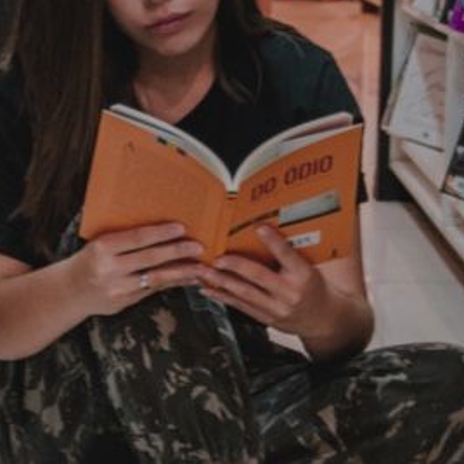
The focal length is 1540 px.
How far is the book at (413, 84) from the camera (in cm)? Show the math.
Endpoints: (421, 31), (416, 143)
Actual span ≈ 26.9 cm
Span in the image = sqrt((421 - 416)^2 + (143 - 31)^2) = 112 px
Depth = focal length * actual span / span in the image = 1540 * 26.9 / 112 = 369.9 cm
